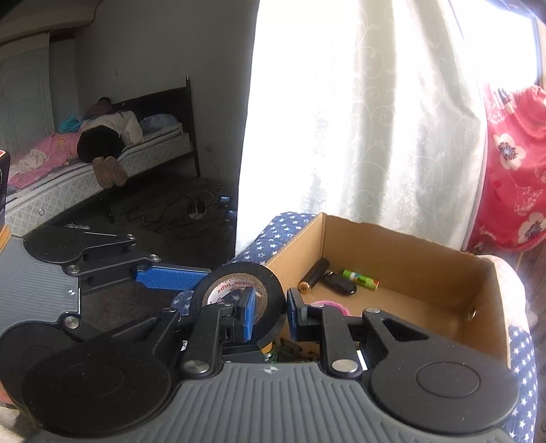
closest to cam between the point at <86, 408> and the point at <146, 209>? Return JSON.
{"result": "point at <86, 408>"}

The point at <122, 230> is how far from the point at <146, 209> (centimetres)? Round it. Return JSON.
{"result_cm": 29}

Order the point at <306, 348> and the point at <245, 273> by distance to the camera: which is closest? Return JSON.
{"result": "point at <245, 273>"}

